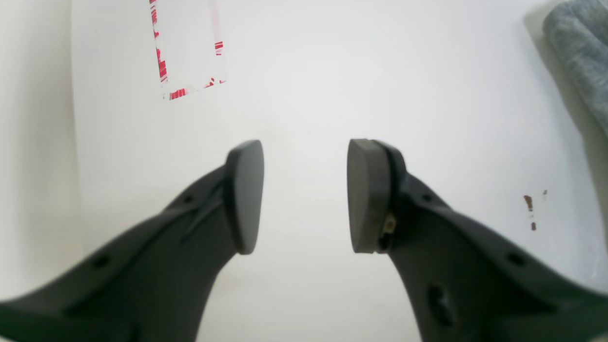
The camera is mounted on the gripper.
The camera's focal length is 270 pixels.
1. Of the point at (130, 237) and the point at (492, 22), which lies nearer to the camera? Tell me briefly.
the point at (130, 237)
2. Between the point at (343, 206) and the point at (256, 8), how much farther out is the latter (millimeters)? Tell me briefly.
Something like 50mm.
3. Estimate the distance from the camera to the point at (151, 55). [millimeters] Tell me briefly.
I'd estimate 318mm.
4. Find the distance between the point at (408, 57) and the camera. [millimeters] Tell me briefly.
213mm.
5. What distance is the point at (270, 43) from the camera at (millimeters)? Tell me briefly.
Close to 264mm.
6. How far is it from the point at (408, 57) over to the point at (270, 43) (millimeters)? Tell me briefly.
It comes to 133mm.
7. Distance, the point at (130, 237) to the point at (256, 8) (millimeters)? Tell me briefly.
Looks like 278mm.
